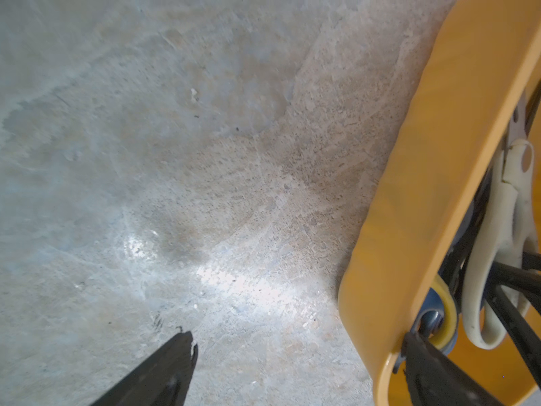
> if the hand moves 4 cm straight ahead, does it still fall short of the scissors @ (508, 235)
Yep.
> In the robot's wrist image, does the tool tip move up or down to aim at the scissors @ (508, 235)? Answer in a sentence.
Shift up.
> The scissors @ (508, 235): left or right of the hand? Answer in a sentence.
The answer is right.
